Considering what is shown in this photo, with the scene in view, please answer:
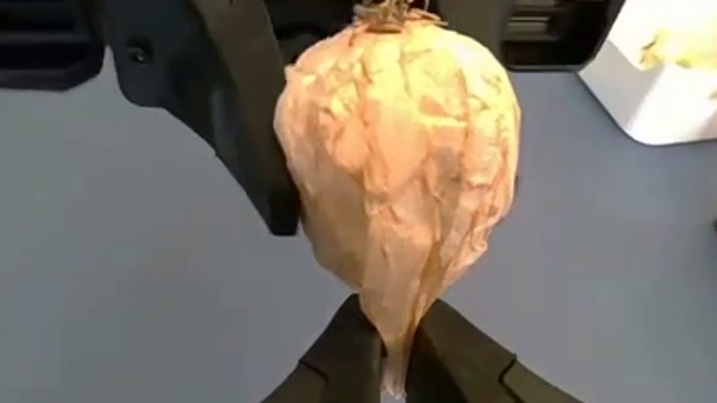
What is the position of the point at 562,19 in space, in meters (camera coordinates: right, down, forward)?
(0.060, -0.054, 0.168)

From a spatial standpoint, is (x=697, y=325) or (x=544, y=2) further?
(x=697, y=325)

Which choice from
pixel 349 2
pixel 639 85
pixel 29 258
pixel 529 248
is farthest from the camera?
pixel 639 85

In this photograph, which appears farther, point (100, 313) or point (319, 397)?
point (100, 313)

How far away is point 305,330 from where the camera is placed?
0.32 meters

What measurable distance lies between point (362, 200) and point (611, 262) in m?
0.37

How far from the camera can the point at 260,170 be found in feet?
0.29

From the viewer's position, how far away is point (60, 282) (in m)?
0.33

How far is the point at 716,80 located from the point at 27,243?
1.770 ft

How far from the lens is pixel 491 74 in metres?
0.09

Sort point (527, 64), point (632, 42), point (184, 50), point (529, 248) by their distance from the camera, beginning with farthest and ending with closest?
point (632, 42), point (529, 248), point (527, 64), point (184, 50)

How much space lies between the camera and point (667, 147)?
506mm

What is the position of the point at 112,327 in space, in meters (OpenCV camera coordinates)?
(-0.147, 0.075, 0.311)

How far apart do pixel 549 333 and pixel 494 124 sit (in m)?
0.30

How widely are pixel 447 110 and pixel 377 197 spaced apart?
0.02 metres

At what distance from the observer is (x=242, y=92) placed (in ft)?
0.30

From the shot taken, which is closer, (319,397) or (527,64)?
(319,397)

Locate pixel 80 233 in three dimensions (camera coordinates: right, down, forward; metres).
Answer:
(-0.192, 0.022, 0.362)

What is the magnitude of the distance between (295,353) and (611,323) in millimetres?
204

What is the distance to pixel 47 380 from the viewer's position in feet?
0.93

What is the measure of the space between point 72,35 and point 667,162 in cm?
49.0

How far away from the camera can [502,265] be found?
37.9 centimetres

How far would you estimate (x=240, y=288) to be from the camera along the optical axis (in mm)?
341
